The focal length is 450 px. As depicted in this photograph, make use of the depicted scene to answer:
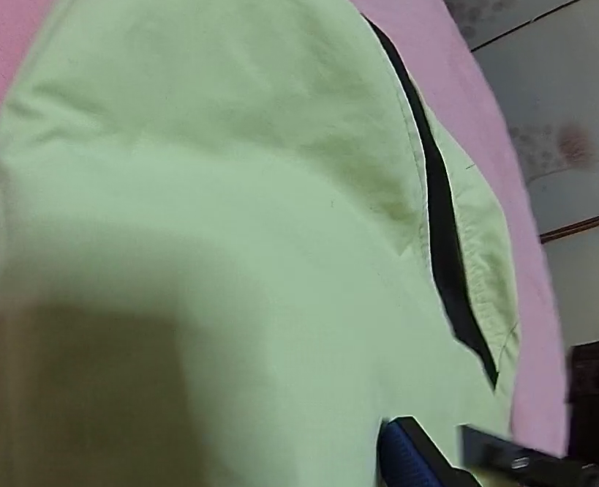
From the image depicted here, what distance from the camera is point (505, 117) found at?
133.5cm

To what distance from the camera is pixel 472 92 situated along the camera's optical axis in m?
0.721

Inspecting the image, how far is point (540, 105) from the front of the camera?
1.245 m

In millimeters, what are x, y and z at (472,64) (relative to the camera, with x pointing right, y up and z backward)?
(356, 355, -811)

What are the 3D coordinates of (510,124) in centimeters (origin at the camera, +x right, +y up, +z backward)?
(69.3, 39.1, -132.3)

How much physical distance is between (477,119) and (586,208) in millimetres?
691

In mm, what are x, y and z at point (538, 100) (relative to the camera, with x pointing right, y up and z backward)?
(776, 460, -1249)

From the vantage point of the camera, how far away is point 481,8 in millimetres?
1417

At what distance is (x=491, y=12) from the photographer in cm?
138.8

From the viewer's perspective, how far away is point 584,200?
1.118 m

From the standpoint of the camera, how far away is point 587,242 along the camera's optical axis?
1100mm

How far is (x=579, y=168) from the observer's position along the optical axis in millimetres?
1136

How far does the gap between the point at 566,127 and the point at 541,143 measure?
102 millimetres

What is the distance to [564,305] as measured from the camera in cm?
112.7
